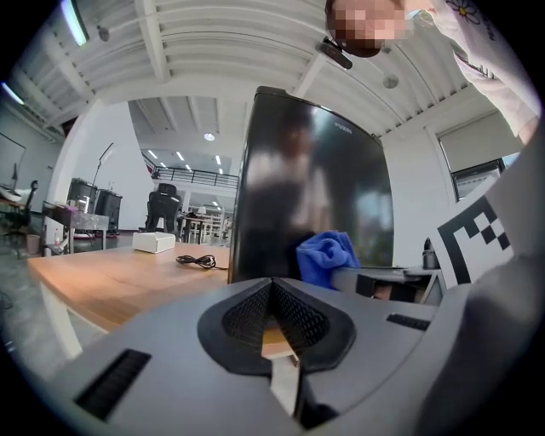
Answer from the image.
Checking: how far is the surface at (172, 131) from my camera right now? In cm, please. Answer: Roughly 414.2 centimeters from the viewpoint.
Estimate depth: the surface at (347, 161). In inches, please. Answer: 9.4 inches, roughly.
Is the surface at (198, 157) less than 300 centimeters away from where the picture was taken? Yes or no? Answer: No
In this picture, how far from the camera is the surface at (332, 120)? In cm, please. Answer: It's about 24.1 centimeters away.
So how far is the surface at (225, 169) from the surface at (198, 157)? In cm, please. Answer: I'd say 134.2 centimeters.
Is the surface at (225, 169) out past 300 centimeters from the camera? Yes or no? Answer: Yes
